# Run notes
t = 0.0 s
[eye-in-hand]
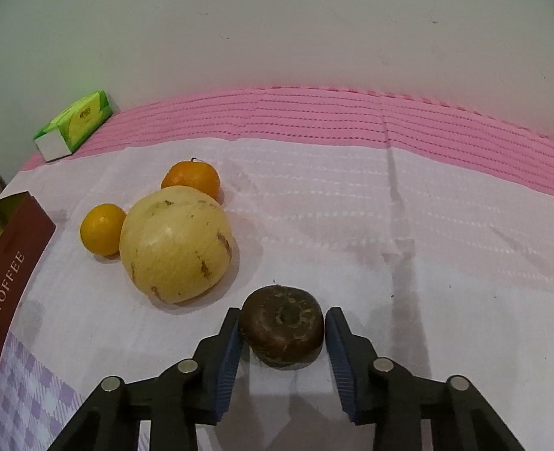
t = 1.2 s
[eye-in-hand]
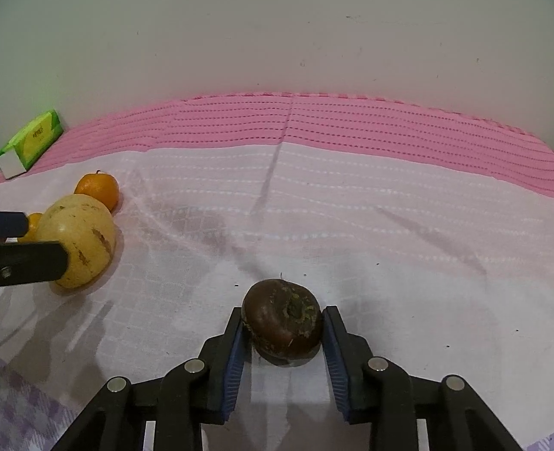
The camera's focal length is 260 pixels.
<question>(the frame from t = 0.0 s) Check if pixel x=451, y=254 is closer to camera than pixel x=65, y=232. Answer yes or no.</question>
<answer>Yes.</answer>
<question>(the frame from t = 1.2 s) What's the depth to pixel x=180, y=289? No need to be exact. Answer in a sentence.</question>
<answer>I'd estimate 0.14 meters.</answer>
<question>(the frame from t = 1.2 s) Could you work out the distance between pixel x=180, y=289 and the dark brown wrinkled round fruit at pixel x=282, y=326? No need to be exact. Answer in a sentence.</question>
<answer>That's roughly 0.07 meters.</answer>
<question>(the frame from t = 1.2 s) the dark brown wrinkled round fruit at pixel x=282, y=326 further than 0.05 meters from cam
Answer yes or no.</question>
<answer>Yes.</answer>
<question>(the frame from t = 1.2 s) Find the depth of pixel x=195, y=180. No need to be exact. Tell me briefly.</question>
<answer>0.20 meters from the camera.</answer>
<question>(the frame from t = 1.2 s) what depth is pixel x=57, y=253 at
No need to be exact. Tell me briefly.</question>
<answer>Close to 0.11 meters.</answer>
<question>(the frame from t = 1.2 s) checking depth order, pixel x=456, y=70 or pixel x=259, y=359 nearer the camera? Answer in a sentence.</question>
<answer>Pixel x=259, y=359 is nearer the lens.</answer>
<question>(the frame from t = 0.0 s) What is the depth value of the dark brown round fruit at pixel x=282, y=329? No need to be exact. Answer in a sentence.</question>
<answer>The depth is 0.10 meters.</answer>
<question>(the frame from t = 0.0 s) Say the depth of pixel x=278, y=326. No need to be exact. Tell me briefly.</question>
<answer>Close to 0.10 meters.</answer>
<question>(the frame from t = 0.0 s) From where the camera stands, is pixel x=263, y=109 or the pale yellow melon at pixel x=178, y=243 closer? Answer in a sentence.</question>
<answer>Pretty sure it's the pale yellow melon at pixel x=178, y=243.</answer>
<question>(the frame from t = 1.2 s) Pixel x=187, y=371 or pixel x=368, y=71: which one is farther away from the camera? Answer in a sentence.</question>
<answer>That's pixel x=368, y=71.</answer>
